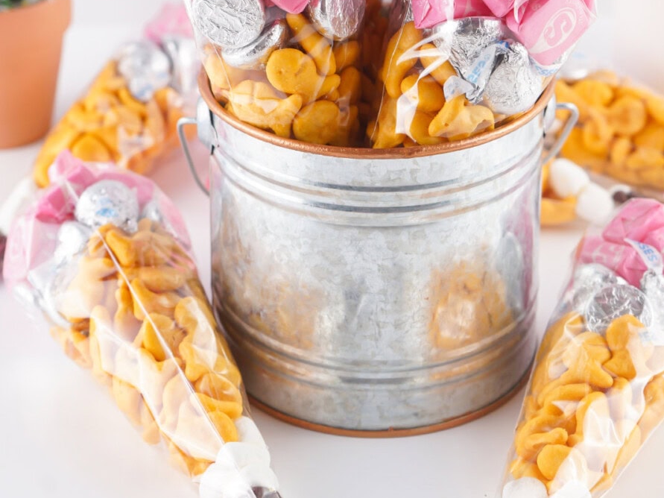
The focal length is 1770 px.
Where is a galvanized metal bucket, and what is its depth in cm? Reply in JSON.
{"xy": [376, 270], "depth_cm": 55.4}
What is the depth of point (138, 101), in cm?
73.6
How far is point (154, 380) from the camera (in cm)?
55.5
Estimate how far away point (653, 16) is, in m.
0.730
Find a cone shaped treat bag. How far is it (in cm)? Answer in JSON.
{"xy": [598, 389], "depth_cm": 54.8}
